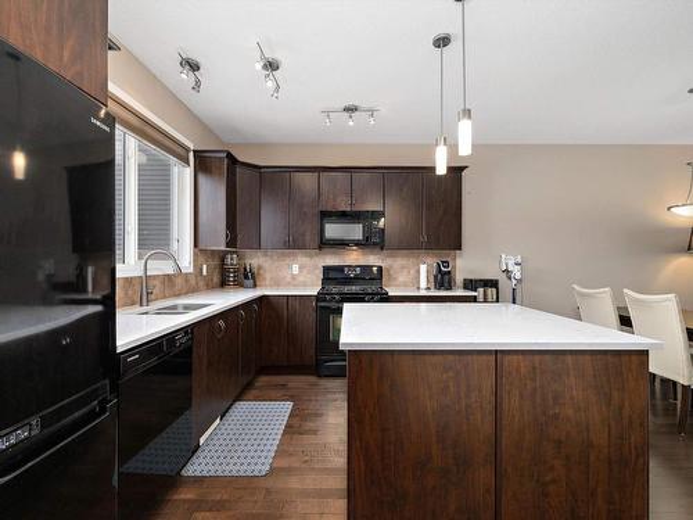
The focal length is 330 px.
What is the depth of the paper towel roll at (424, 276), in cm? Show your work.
Edge pixels: (423, 263), (423, 290)
Real span ≈ 30.9 cm
Span in the image = 290 − 263 = 27 px
Distance = focal length × real span / span in the image = 330 × 30.9 / 27 = 377.7 cm
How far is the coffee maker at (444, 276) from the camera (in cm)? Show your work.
Edge pixels: (442, 259), (443, 290)
Real span ≈ 34.6 cm
Span in the image = √((443 − 442)² + (290 − 259)²) = 31 px
Distance = focal length × real span / span in the image = 330 × 34.6 / 31 = 368.3 cm
